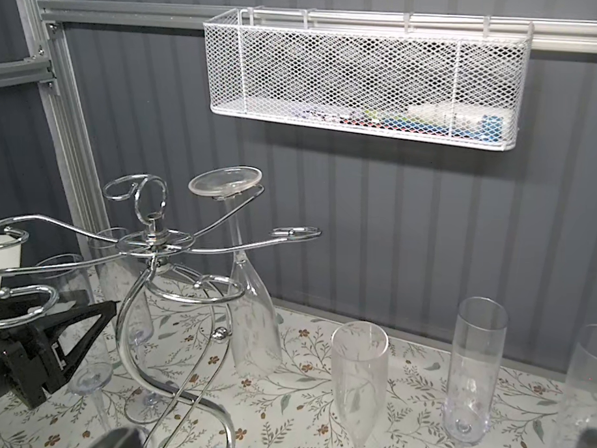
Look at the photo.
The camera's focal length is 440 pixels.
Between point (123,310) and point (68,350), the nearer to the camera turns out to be point (123,310).
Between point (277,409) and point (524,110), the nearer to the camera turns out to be point (524,110).
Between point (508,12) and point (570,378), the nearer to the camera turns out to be point (570,378).
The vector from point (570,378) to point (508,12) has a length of 15 inches.
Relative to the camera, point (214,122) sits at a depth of 30 inches.
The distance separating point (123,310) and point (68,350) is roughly 7 inches.
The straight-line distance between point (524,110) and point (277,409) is 20 inches.
